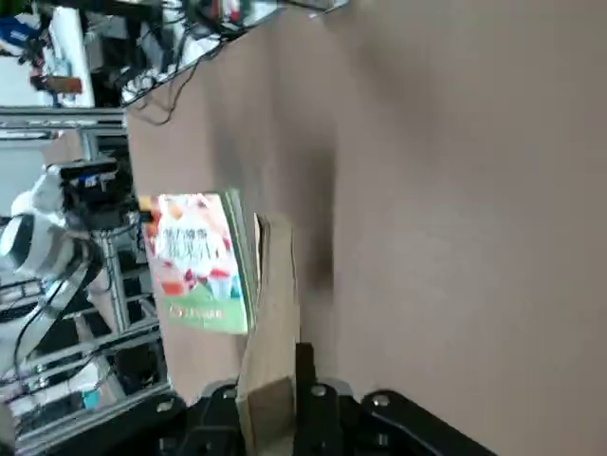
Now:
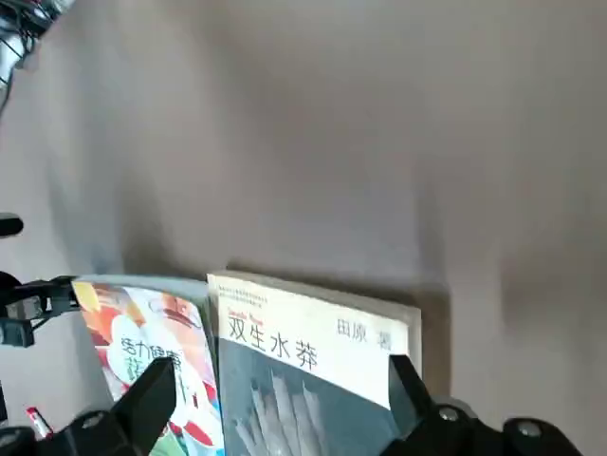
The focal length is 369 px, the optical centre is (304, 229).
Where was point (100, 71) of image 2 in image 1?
[279, 69]
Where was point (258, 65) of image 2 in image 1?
[390, 79]
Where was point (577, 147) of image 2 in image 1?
[530, 128]
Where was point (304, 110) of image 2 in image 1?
[415, 104]
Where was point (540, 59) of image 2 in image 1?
[519, 91]
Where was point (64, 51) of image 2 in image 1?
[250, 54]
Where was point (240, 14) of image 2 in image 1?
[382, 51]
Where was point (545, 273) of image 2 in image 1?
[517, 178]
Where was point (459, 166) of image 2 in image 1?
[486, 134]
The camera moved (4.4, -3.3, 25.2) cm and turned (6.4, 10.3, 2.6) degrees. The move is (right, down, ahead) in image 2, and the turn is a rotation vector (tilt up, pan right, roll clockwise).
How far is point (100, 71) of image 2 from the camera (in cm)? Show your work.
Same point in image 1: (279, 69)
Lens distortion: small
With the camera's turn undone = (279, 69) rotated by (-6.4, -10.3, -2.6) degrees = (207, 115)
Parallax in x = 207 - 100 = 107 px
Pixels from centre = 207 - 304 = -97 px
Depth = (focal length × move right - pixels from centre × move ahead) / parallax = (369 × 4.4 - (-97) × 25.2) / 107 = (1623.6 - (-2444.4)) / 107 = 4068 / 107 = 38.0 cm
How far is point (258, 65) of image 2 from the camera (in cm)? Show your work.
Same point in image 1: (390, 79)
Lens distortion: small
With the camera's turn undone = (390, 79) rotated by (-6.4, -10.3, -2.6) degrees = (315, 126)
Parallax in y = 126 - 65 = 61 px
Pixels from centre = 126 - 229 = -103 px
Depth = (focal length × move down - pixels from centre × move ahead) / parallax = (369 × (-3.3) - (-103) × 25.2) / 61 = (-1217.7 - (-2595.6)) / 61 = 1377.9 / 61 = 22.6 cm
